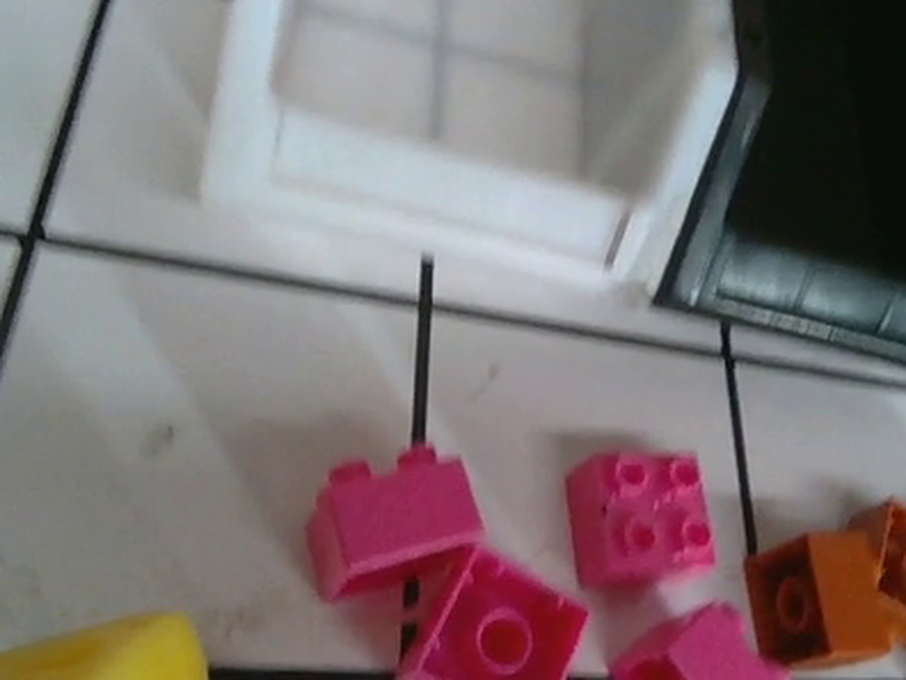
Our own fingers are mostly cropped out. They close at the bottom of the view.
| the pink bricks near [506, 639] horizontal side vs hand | left |
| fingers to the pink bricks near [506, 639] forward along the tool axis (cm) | 8.2 |
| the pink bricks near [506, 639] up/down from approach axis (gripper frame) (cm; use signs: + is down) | 8.0 |
